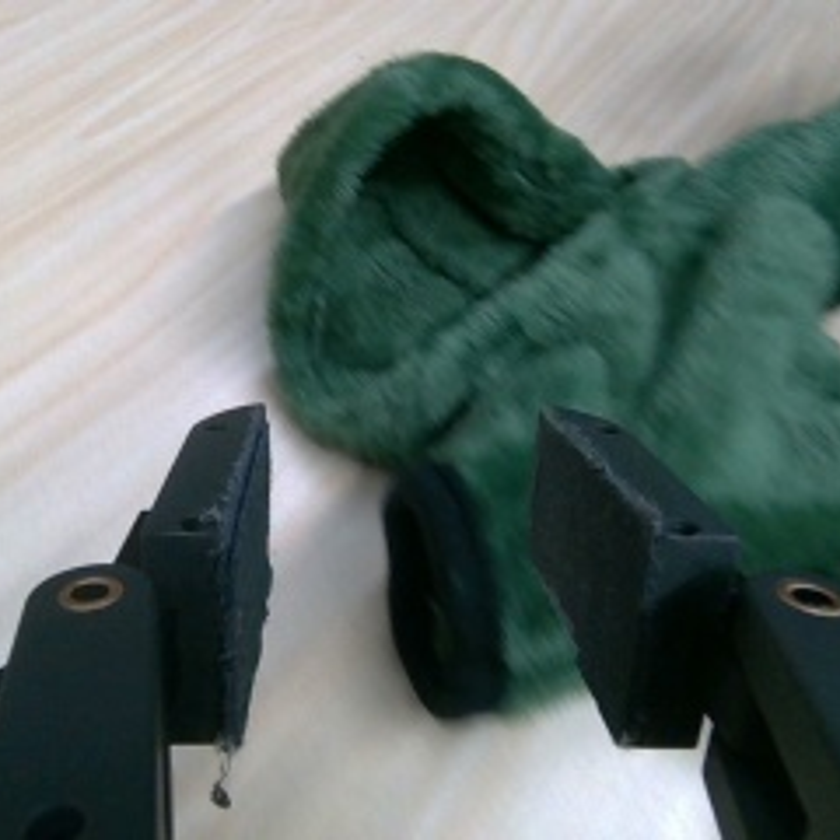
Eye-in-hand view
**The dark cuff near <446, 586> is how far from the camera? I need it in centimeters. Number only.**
14.6

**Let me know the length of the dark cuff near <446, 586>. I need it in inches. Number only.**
2.0

